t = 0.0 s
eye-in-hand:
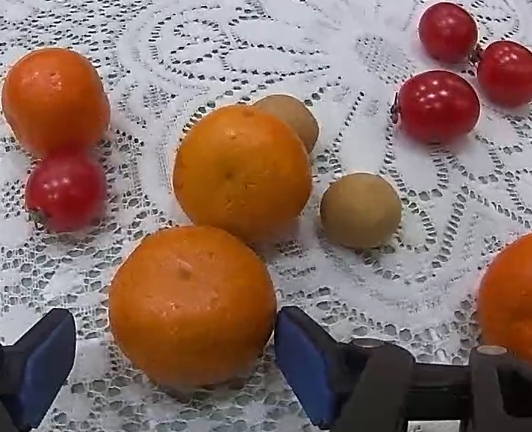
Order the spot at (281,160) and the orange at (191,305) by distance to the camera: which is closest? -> Measured from the camera, the closer of the spot at (281,160) and the orange at (191,305) is the orange at (191,305).
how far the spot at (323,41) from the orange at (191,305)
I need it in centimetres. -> Going straight from the spot at (323,41) to the orange at (191,305) covers 16.9 cm.
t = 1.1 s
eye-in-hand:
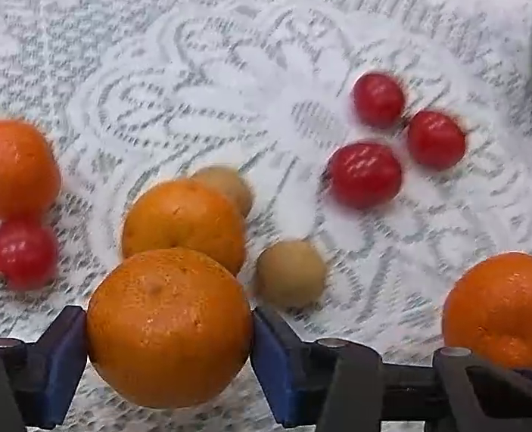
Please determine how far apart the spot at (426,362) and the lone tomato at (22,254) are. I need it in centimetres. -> As the crow flies, the spot at (426,362) to the lone tomato at (22,254) is 16.0 cm.
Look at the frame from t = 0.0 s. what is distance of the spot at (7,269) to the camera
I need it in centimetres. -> The distance between the lens and the spot at (7,269) is 18.7 cm.
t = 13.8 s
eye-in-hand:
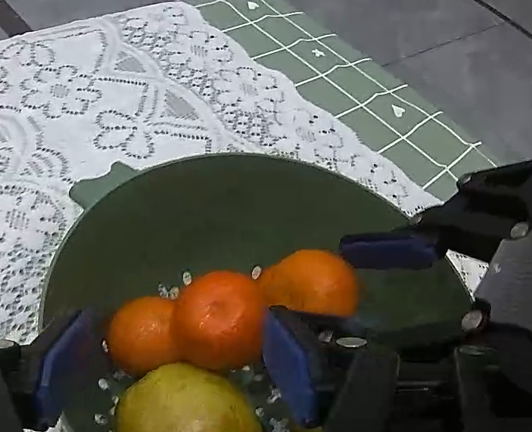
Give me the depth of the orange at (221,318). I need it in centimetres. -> By my estimate, the orange at (221,318) is 23.3 cm from the camera.
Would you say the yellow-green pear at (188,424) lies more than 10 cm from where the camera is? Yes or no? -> yes
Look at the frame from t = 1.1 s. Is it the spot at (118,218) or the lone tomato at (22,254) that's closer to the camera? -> Comparing the spot at (118,218) and the lone tomato at (22,254), the smaller distance from the camera belongs to the lone tomato at (22,254).
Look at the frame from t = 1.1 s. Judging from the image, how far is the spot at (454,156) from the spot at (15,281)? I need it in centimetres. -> The distance of the spot at (454,156) from the spot at (15,281) is about 20.8 cm.
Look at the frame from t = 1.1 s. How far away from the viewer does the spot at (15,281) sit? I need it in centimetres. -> The depth of the spot at (15,281) is 19.4 cm.
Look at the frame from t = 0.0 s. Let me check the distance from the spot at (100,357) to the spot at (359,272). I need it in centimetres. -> In the real scene, the spot at (100,357) and the spot at (359,272) are separated by 9.2 cm, point to point.
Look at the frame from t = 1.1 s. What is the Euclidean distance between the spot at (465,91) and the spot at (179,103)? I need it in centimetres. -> From the spot at (465,91) to the spot at (179,103) it is 17.7 cm.
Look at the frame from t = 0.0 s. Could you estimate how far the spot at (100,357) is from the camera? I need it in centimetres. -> Measured from the camera, the spot at (100,357) is 17.1 cm away.
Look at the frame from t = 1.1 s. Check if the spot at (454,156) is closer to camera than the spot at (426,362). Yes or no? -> no
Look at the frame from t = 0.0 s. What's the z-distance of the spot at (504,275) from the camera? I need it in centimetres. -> From the lens, the spot at (504,275) is about 16.3 cm away.
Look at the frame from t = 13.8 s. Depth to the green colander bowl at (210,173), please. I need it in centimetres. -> From the lens, the green colander bowl at (210,173) is about 28.5 cm away.
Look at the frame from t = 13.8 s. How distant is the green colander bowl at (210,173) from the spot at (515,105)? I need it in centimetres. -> Taking depth into account, the spot at (515,105) and the green colander bowl at (210,173) are 143.5 cm apart.
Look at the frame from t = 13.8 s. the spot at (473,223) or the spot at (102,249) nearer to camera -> Measured from the camera, the closer of the spot at (473,223) and the spot at (102,249) is the spot at (473,223).
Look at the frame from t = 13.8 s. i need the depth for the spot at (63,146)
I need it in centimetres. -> The range from the camera to the spot at (63,146) is 37.7 cm.
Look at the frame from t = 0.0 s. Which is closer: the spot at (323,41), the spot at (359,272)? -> For the spot at (323,41) versus the spot at (359,272), closer to the camera is the spot at (359,272).
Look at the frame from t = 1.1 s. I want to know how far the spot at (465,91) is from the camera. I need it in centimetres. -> The spot at (465,91) sits 33.1 cm from the camera.
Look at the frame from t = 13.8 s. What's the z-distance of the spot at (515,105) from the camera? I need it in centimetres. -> The spot at (515,105) appears at a camera distance of 147.8 cm.
